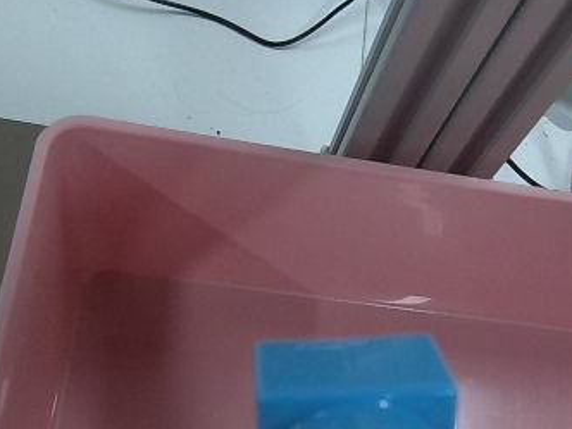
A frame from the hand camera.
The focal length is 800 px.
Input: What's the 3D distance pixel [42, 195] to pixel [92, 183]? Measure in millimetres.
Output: Just about 39 millimetres.
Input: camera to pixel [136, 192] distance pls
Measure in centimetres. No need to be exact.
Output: 29 centimetres or so.
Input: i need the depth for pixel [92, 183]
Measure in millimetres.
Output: Depth: 286 millimetres.
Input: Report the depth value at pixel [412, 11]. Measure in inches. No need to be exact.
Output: Depth: 10 inches.
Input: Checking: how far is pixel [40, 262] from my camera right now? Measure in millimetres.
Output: Pixel [40, 262] sits about 255 millimetres away.
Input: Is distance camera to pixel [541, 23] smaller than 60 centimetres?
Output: Yes
